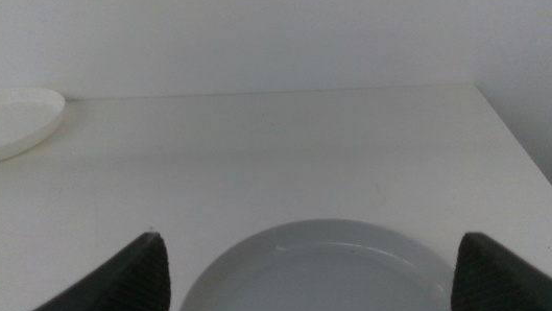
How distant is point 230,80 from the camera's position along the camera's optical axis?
0.643m

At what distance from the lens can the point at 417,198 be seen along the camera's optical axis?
0.426 metres

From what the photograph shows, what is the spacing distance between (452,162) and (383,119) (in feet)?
0.362

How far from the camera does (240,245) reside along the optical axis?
0.358m

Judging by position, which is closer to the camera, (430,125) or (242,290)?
(242,290)

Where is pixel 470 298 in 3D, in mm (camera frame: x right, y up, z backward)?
(45, -33, -109)

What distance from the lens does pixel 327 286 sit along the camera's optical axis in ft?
1.107

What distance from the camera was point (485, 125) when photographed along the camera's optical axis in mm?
535

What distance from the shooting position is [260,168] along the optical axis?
47.9cm

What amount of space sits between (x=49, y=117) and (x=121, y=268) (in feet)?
1.848

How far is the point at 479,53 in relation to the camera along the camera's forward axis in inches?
24.05

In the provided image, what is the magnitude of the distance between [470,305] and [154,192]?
37.7cm

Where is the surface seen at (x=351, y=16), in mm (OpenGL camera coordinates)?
(95, 176, -590)

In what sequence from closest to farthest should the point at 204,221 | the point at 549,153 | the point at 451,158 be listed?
1. the point at 204,221
2. the point at 451,158
3. the point at 549,153

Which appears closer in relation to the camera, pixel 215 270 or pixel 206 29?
pixel 215 270

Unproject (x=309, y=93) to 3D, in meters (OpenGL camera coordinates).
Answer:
(0.045, 0.083, -0.627)

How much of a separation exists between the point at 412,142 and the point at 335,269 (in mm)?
214

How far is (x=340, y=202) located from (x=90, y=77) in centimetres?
41.3

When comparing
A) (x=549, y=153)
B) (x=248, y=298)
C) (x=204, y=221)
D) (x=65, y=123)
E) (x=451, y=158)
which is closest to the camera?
(x=248, y=298)

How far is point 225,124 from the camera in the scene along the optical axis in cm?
56.1

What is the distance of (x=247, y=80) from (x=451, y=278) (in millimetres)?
403

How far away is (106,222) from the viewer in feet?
1.364

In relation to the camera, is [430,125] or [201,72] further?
[201,72]
